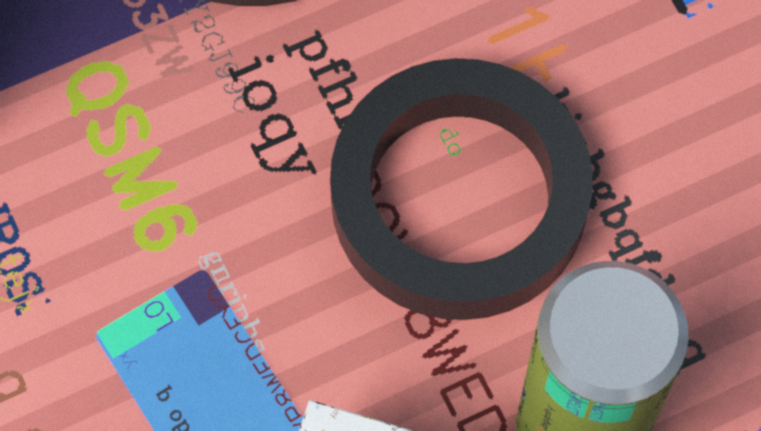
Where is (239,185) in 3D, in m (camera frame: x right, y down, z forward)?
(-0.060, -0.013, 0.904)

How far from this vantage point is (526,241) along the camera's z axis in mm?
869

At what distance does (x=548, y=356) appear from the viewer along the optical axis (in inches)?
29.07

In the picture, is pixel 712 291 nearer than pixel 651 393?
No

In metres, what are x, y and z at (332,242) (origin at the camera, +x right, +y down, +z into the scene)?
(-0.020, 0.012, 0.894)

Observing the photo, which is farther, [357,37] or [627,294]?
[357,37]

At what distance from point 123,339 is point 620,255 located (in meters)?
0.212

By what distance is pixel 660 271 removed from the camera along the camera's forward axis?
890mm

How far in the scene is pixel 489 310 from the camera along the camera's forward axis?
0.873 m

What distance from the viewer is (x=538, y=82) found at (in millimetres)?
921

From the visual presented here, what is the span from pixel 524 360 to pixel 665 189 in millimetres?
98

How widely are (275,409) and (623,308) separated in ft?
0.606

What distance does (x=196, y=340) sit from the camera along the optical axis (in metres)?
0.877

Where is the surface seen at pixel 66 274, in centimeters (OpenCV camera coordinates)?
(-13.2, 2.5, 88.9)

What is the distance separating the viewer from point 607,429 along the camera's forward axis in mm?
765

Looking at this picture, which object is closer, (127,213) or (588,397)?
(588,397)

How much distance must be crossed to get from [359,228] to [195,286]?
7.5 centimetres

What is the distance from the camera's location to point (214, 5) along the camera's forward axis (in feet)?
3.066

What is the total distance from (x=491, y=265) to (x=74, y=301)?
0.576ft

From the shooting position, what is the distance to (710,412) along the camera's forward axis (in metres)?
0.867

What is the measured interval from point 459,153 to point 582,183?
0.198 feet
